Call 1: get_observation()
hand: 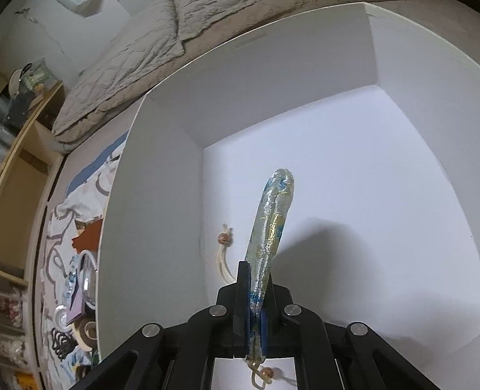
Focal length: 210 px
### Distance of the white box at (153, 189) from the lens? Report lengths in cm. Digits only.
17.9

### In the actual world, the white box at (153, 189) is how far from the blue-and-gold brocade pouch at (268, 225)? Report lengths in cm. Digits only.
12.7

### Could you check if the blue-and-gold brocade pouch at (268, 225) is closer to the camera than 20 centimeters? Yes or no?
Yes

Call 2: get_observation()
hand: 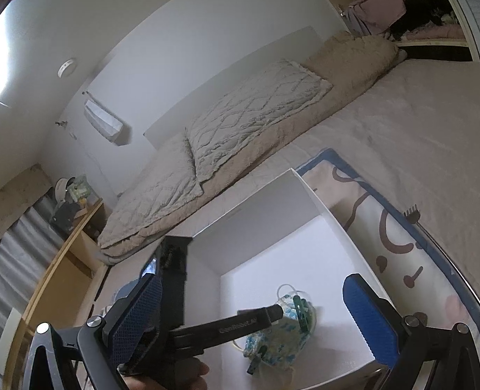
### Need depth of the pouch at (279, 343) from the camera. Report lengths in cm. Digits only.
23.2

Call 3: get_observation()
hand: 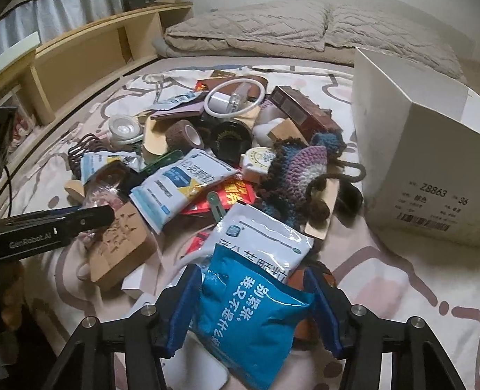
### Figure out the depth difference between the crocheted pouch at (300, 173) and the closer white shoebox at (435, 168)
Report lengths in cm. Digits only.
6.5

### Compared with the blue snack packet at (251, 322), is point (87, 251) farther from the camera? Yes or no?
Yes

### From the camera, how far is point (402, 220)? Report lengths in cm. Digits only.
14.5

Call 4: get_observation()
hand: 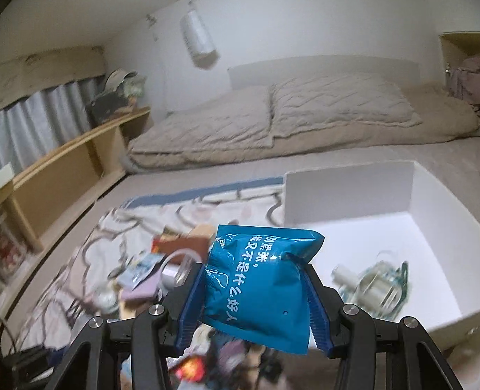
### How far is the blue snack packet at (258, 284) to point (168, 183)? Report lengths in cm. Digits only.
79.1

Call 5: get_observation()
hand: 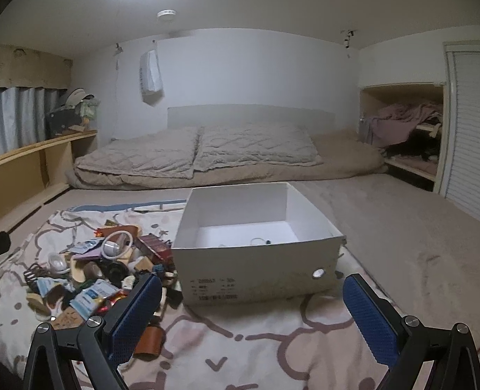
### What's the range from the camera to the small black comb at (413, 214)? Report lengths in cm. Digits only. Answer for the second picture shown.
25.7

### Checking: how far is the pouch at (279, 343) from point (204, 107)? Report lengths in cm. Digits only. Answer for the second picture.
113.7

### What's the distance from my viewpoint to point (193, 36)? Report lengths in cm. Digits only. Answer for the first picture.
52.0

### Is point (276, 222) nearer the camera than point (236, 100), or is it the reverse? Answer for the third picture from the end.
point (276, 222)

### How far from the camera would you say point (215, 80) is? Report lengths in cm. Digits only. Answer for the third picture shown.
32.3

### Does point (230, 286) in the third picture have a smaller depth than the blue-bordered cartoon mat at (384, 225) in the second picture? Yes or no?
Yes

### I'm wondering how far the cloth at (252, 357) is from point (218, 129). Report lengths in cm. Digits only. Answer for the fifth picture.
114.6

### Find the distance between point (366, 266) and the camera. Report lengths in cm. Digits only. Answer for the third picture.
13.0

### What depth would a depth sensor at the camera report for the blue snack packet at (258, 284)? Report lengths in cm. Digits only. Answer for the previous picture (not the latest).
9.1

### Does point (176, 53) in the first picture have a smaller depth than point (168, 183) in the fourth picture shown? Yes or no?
Yes

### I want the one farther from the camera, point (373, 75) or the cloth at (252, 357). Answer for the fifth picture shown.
point (373, 75)

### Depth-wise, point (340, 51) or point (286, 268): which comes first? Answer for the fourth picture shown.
point (286, 268)

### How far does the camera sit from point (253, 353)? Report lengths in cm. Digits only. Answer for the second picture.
24.2

